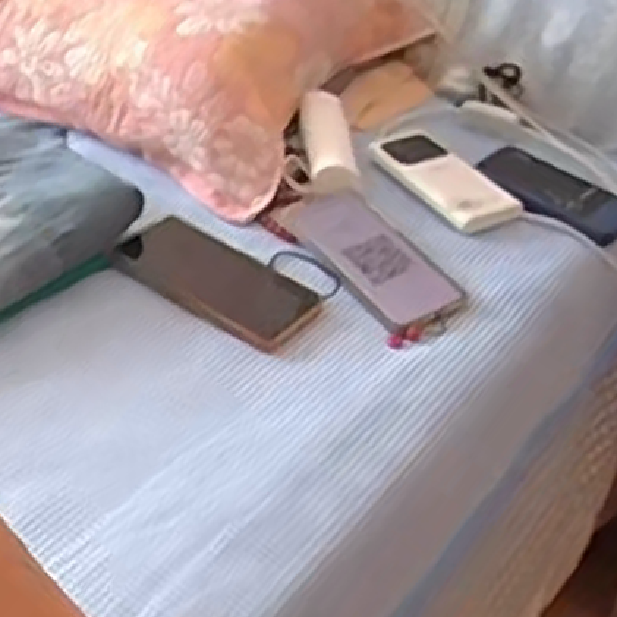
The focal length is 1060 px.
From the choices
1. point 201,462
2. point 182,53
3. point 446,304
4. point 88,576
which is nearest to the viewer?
point 88,576

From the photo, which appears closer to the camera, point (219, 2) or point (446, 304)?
point (446, 304)

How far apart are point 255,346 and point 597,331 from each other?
0.33 m

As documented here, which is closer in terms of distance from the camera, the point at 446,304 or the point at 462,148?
the point at 446,304

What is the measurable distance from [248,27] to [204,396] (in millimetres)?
413

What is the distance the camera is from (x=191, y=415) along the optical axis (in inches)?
28.21

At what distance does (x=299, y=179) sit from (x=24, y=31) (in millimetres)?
324

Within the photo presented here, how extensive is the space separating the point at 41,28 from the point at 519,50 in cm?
49.9

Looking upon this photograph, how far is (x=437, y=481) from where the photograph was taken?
2.556 feet

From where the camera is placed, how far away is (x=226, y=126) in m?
0.95

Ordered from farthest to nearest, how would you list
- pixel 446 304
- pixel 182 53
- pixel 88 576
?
pixel 182 53, pixel 446 304, pixel 88 576

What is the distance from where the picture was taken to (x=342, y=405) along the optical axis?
2.463ft

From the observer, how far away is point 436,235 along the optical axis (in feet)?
3.06

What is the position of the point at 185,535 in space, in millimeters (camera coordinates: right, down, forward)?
(-75, 137, 640)

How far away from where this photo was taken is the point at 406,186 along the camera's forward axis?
0.98 m

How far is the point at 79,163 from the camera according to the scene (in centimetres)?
87.2

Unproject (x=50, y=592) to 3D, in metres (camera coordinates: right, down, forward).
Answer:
(-0.087, 0.096, 0.354)

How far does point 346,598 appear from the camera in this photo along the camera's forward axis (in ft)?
2.23

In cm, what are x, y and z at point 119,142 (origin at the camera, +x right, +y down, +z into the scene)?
(-17.9, -15.7, 99.0)

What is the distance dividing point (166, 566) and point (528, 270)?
17.39 inches

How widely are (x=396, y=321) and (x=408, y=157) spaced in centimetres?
21.1

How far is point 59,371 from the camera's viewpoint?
730 millimetres
